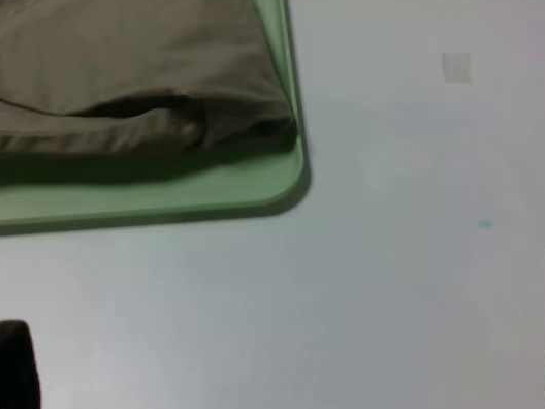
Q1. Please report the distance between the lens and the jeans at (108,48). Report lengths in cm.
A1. Roughly 41.4 cm from the viewpoint.

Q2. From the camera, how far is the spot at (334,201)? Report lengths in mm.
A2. The depth is 408 mm.

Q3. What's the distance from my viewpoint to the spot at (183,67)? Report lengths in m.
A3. 0.392 m or so.

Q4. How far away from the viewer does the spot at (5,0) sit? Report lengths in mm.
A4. 453 mm, roughly.

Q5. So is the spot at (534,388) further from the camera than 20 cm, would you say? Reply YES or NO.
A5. YES

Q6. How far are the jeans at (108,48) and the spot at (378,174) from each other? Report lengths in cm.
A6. It comes to 19.7 cm.

